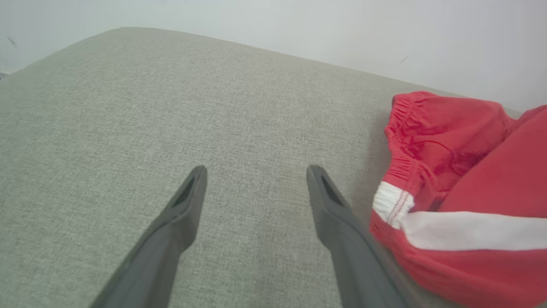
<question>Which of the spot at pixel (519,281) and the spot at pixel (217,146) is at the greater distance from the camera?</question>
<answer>The spot at pixel (217,146).</answer>
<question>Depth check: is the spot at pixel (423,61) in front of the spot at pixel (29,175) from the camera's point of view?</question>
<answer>No.</answer>
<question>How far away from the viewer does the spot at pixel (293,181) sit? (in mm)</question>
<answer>198 mm.</answer>
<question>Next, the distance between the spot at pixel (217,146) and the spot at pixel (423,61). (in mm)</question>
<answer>607 mm.</answer>
